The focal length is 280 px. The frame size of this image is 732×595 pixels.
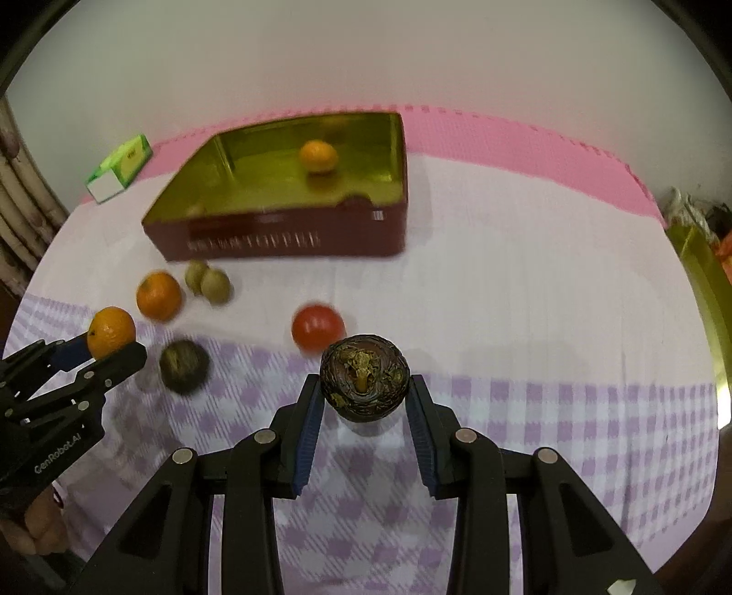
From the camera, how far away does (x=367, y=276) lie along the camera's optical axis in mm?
198

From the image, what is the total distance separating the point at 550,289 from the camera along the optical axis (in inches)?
7.31

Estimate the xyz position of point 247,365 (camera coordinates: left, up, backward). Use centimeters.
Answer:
(7.5, -3.4, -16.9)

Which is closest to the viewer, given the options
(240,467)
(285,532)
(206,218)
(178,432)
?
(240,467)

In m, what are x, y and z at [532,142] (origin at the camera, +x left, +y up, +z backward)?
(-0.235, 0.237, -0.297)

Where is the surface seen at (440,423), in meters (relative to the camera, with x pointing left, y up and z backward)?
(-0.024, -0.037, -0.085)

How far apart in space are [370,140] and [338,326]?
9.13 inches

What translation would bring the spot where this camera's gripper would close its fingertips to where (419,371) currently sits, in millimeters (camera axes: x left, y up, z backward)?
(-31, 1, -33)

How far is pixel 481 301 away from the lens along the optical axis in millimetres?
184

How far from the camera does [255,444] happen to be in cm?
7.3

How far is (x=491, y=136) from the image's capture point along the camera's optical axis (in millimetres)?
300

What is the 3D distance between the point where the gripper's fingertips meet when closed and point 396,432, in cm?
3.8

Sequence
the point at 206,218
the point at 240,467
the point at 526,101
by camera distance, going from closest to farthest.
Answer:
the point at 240,467, the point at 206,218, the point at 526,101

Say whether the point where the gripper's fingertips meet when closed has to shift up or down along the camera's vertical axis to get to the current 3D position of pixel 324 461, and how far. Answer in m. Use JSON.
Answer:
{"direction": "down", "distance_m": 0.045}

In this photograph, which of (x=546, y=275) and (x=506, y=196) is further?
(x=506, y=196)

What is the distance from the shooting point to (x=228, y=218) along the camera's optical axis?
0.572ft

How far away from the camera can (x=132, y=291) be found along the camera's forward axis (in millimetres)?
210

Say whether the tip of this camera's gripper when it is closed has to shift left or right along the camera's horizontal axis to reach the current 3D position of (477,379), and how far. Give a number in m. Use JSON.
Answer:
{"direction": "right", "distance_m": 0.066}

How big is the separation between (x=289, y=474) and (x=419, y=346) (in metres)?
0.120

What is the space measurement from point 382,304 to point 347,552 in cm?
15.4

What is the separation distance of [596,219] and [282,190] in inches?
13.49

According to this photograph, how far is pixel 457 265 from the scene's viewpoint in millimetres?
199

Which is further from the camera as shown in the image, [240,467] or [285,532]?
[285,532]

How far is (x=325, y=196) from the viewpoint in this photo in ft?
0.812

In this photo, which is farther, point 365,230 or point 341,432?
point 365,230

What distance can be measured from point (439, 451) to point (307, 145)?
0.279 metres

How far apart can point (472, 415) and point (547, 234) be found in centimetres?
17.9
